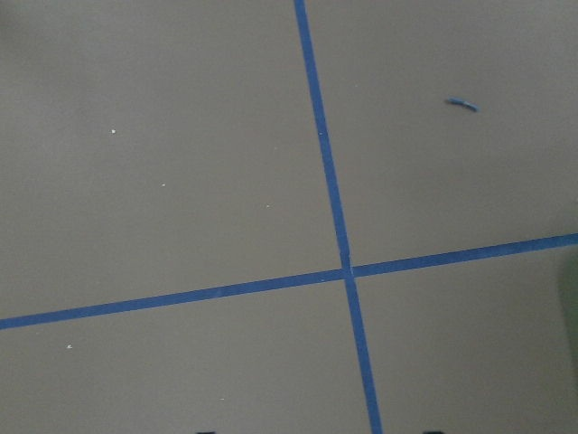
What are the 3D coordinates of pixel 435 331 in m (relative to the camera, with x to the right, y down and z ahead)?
(0.131, 0.100, 0.375)

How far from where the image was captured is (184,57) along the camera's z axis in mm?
410

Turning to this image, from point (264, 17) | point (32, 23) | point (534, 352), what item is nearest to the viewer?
point (534, 352)

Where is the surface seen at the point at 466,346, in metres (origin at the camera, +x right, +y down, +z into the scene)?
(0.157, 0.113, 0.371)

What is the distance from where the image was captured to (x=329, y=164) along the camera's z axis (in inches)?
15.37

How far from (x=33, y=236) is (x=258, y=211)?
23.0 cm

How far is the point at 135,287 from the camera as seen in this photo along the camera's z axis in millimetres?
407

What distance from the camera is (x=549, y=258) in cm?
36.6

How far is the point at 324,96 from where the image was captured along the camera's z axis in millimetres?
394

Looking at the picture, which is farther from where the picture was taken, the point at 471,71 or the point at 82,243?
the point at 82,243

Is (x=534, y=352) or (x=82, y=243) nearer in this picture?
(x=534, y=352)

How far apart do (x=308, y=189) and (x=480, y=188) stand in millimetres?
154

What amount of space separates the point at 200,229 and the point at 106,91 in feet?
0.554

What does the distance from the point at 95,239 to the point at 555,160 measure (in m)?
0.435

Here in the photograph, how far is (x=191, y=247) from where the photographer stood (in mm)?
402

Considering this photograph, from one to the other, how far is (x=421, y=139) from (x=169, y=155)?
9.39 inches

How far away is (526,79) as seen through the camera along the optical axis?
374 mm

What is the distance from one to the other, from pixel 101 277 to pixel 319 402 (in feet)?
0.788

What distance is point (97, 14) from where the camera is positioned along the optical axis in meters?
0.423

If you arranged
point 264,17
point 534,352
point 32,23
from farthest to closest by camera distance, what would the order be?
1. point 32,23
2. point 264,17
3. point 534,352

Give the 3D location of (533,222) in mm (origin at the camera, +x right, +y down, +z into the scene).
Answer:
(215, 4, 369)

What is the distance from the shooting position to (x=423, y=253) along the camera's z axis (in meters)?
0.378

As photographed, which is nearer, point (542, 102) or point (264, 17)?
point (542, 102)
